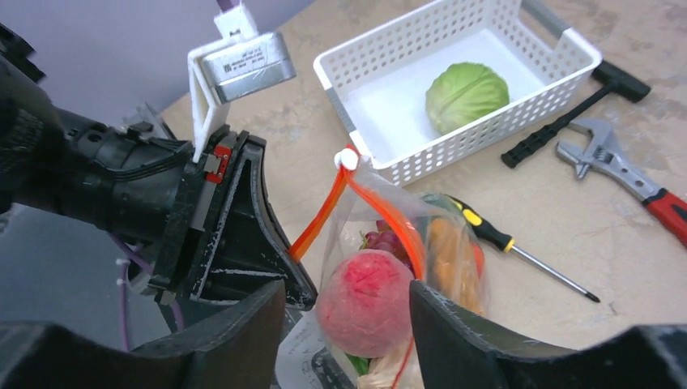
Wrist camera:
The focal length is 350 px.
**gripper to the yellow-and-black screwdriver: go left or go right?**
Right.

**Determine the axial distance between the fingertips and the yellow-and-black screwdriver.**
18.4cm.

